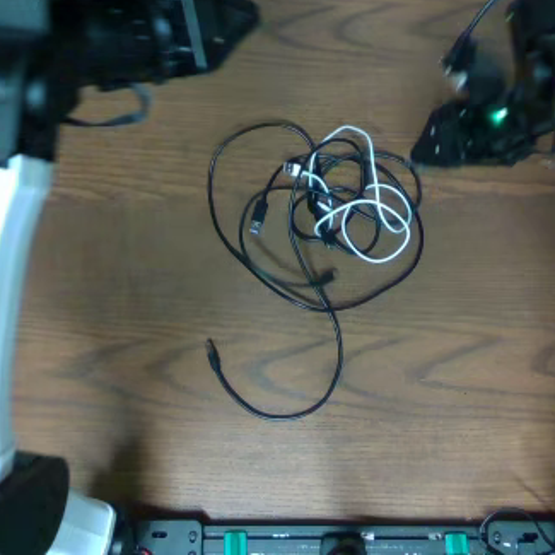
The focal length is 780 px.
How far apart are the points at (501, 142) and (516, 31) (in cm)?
10.8
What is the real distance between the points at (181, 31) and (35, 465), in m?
0.28
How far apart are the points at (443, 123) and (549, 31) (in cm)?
14.2
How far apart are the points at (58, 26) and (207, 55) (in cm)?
9.4
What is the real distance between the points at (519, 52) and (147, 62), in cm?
40.6
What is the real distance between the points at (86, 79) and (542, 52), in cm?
39.8
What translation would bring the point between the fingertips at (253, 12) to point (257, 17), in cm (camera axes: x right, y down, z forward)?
0.3, 0.5, -0.4
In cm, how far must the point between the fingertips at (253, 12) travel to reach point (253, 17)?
1.0
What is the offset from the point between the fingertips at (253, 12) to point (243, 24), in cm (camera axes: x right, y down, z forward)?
-0.7, 1.4, -1.7
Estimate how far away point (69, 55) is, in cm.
42.1
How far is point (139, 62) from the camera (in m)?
0.50
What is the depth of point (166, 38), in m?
0.50
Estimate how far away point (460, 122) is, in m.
0.80
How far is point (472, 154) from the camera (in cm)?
79.3
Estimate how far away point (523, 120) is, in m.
0.75
